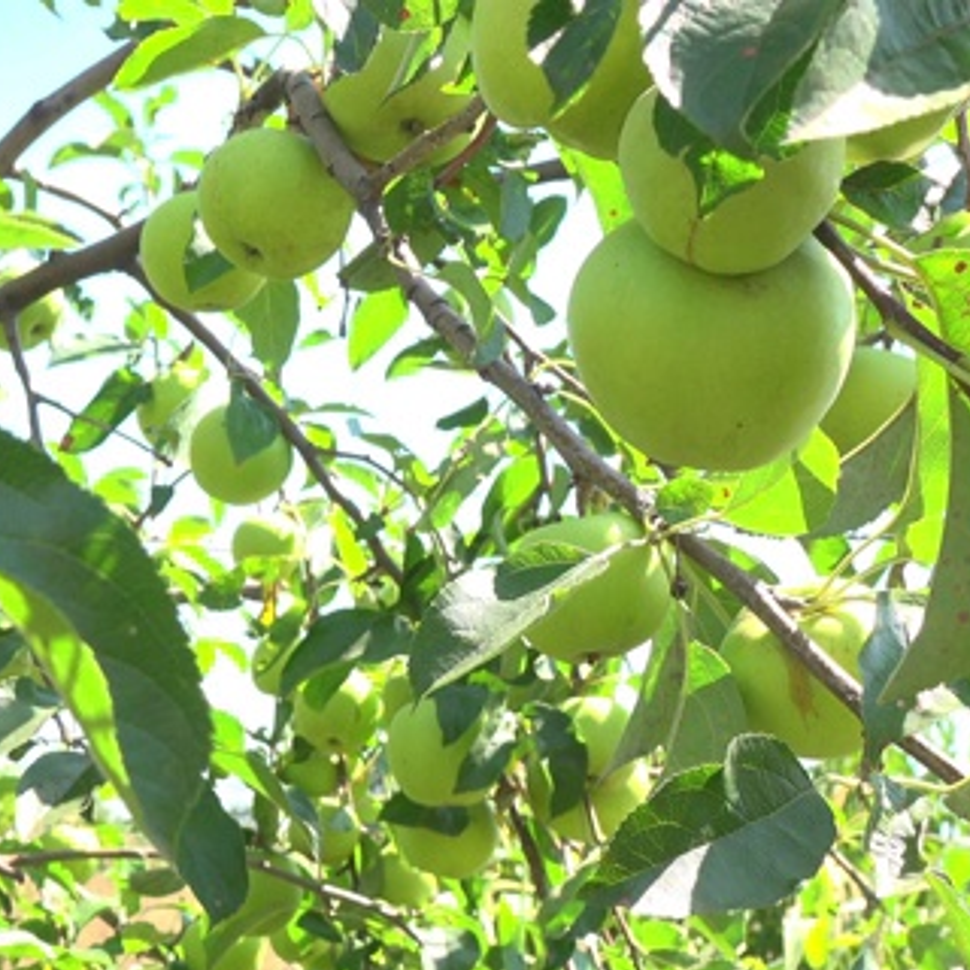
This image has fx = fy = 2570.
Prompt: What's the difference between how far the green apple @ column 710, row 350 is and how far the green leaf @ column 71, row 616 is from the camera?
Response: 14.6 centimetres

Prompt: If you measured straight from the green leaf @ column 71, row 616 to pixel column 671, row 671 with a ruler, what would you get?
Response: 35.1 centimetres

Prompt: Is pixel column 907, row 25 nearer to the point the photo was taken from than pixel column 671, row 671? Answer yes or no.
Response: Yes

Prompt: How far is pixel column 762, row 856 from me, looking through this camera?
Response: 60.9 centimetres

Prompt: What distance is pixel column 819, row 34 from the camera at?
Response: 45.2 centimetres

